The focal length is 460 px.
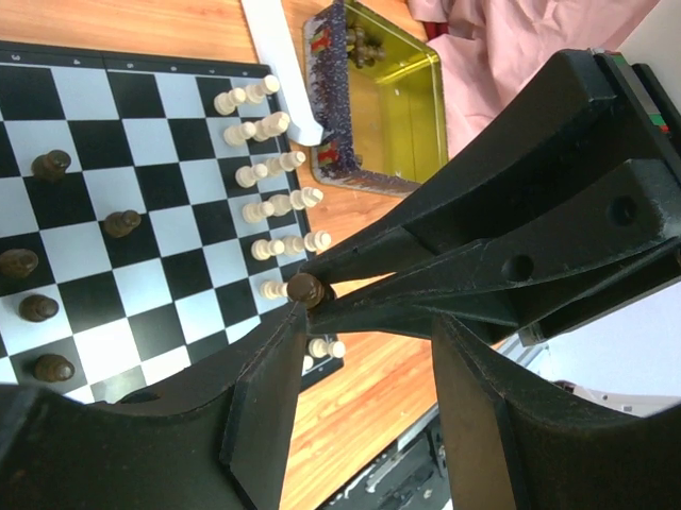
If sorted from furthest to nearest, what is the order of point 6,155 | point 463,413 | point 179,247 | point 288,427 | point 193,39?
point 193,39
point 179,247
point 6,155
point 288,427
point 463,413

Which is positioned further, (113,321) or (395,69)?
(395,69)

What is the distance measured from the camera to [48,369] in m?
0.258

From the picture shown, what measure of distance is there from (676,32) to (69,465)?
16.2 centimetres

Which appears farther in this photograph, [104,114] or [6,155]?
[104,114]

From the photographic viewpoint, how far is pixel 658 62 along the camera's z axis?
12.6 centimetres

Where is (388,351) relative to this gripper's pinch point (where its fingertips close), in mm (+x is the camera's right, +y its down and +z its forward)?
(45, 87, 357)

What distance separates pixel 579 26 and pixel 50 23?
21.71 inches

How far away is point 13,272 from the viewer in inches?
9.75

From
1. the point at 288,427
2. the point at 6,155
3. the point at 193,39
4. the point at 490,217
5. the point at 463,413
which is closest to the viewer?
the point at 463,413

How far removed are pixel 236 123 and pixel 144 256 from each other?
5.22 inches

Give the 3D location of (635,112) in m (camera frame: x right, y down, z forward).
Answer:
(0.081, -0.039, 0.120)

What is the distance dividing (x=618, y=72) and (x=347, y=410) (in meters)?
0.392

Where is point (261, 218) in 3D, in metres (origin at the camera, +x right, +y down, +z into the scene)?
(-0.062, -0.029, 0.371)

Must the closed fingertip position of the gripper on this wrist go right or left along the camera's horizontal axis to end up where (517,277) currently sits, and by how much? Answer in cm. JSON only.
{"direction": "right", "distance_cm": 4.5}

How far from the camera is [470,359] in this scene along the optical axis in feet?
0.311

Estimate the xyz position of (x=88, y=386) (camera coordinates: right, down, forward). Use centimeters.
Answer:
(-15.0, 7.9, 28.1)

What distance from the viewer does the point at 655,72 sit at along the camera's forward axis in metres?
0.127

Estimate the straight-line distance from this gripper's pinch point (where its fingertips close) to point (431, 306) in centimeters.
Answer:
2.8

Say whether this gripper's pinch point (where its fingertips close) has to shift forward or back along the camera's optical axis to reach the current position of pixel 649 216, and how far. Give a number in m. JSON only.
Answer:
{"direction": "back", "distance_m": 0.042}

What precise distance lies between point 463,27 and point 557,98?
0.560m

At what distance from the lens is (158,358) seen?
0.311 meters

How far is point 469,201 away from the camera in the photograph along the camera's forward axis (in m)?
0.154

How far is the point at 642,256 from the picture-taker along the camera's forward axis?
118mm

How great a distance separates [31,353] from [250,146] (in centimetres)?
21.2

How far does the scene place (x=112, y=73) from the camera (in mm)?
311

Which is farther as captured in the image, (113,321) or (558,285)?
(113,321)
